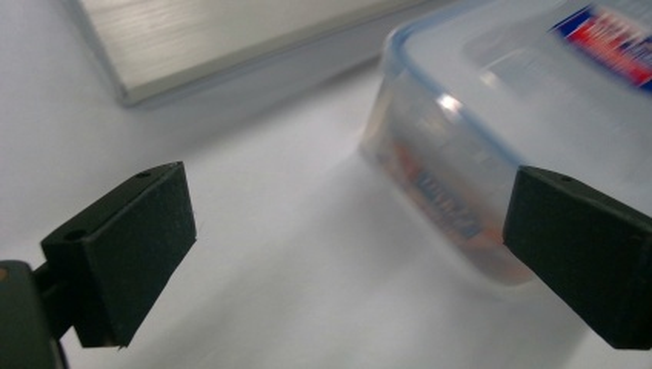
How far does point <331, 17> lie from the point of view of this shot (mm)?
219 mm
How far does point <485, 19> lie from the point of view of this shot (mm)?
146 mm
How far does point <463, 96> lie from the point of view of this shot (mm)?
117 mm
How far does point <202, 34> lie from the point of view of this shot (mm)?
192 mm
